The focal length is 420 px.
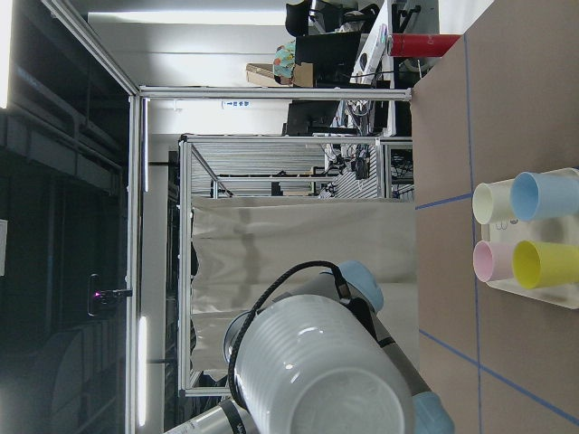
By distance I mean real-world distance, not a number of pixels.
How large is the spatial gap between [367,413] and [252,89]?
1248mm

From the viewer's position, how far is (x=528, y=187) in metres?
0.659

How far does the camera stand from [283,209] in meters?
1.913

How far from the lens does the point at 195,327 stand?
6.195ft

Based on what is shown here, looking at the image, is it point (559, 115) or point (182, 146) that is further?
point (182, 146)

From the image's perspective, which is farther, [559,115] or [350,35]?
[350,35]

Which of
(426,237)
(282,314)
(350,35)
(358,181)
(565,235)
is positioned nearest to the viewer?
(282,314)

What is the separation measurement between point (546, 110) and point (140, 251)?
1.171 metres

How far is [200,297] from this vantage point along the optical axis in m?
1.877

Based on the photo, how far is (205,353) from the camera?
1900 millimetres

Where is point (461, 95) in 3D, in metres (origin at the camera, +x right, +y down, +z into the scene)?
(0.426, -0.300, 1.040)

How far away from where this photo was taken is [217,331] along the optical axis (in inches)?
74.51

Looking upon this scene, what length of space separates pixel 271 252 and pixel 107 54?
1092 millimetres

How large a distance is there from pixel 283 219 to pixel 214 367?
29.26 inches

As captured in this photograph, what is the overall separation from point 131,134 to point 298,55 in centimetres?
109.3

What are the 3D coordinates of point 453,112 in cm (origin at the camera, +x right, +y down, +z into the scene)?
(42.4, -26.8, 108.8)

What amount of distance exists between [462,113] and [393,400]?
948mm

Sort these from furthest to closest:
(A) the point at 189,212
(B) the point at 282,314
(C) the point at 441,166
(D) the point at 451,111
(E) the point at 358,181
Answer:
1. (E) the point at 358,181
2. (A) the point at 189,212
3. (C) the point at 441,166
4. (D) the point at 451,111
5. (B) the point at 282,314

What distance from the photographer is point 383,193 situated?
1977mm

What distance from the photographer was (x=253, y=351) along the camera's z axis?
28.1 centimetres

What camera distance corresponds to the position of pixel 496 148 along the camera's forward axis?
2.904 feet

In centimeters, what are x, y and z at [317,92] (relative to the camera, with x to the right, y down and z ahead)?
(9.0, -40.3, 136.9)

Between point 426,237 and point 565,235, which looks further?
point 426,237
